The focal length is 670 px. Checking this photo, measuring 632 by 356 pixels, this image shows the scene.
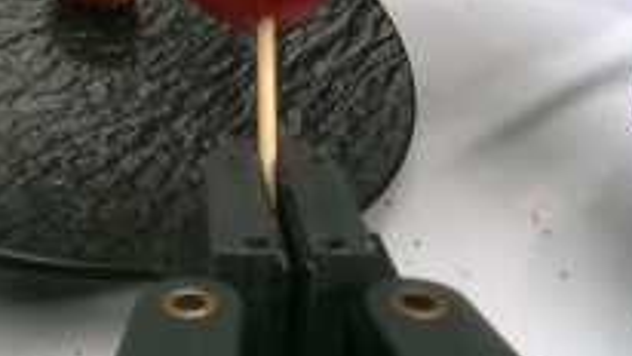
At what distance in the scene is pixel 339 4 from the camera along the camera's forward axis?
24.0 cm

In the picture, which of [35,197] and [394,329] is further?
[35,197]

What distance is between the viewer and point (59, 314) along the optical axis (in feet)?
0.459

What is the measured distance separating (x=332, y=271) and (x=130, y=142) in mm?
104

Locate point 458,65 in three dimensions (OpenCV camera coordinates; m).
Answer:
(0.056, -0.046, 0.285)

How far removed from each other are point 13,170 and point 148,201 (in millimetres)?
32

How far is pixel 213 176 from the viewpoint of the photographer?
0.096 meters

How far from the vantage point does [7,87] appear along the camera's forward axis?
0.163m

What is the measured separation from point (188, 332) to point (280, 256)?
0.056ft

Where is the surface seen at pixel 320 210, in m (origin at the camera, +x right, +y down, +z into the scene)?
(0.000, 0.004, 0.087)

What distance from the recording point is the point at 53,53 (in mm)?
179

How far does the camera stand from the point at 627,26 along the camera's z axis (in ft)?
1.258

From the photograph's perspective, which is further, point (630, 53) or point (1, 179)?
point (630, 53)

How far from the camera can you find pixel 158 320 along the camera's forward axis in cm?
6.7

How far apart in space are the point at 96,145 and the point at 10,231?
4.1 cm

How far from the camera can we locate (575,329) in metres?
0.206

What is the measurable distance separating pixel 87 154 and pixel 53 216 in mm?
26

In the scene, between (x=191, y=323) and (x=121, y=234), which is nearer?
(x=191, y=323)

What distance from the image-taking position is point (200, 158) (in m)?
0.174

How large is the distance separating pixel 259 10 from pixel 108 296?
0.079 meters

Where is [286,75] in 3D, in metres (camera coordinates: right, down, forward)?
(-0.010, -0.033, 0.211)

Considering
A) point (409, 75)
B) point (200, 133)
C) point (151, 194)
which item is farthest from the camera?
point (409, 75)

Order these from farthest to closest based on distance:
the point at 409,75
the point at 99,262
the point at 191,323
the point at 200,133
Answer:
the point at 409,75 → the point at 200,133 → the point at 99,262 → the point at 191,323
